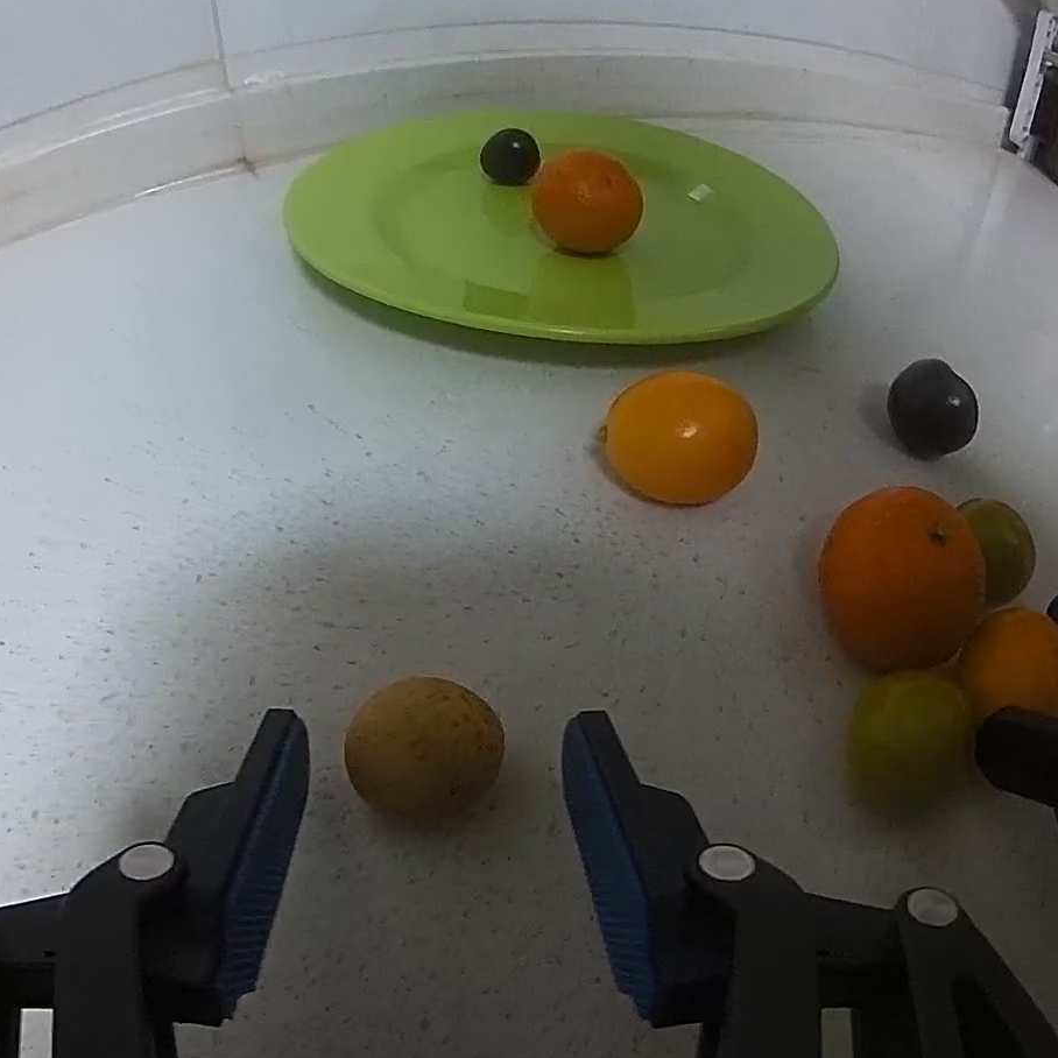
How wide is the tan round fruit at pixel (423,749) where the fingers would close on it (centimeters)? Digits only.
2.7
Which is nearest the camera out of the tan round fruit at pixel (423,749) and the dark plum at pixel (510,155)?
tan round fruit
